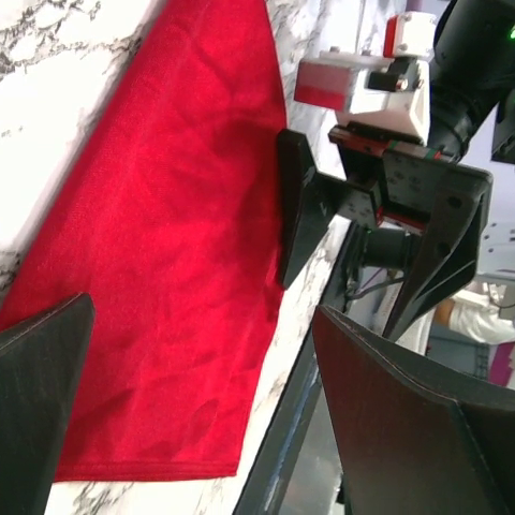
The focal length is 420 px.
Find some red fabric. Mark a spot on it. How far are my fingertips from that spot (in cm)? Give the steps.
Where the fingertips would meet: pixel (193, 315), depth ≈ 14.9 cm
Red fabric: pixel (177, 268), depth ≈ 20.5 cm
Forward = object depth − fingertip depth = 20.5 − 14.9 = 5.6 cm
Right of the fingertips ≈ -1.0 cm
Down from the fingertips ≈ -1.6 cm
Distance = √(forward² + right² + down²) = √(5.6² + (-1.0)² + (-1.6)²) = 5.9 cm
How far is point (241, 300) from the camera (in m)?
0.275
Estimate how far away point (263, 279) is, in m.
0.305
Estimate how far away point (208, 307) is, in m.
0.239
